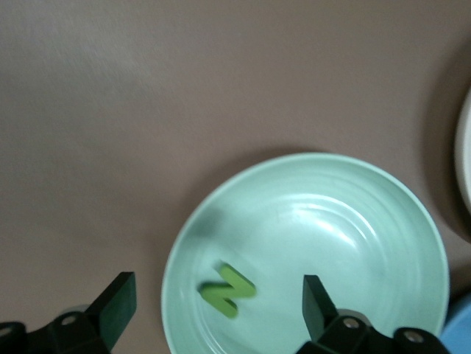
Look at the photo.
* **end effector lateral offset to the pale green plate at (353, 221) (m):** right: 0.095
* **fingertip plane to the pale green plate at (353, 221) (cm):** 4.8
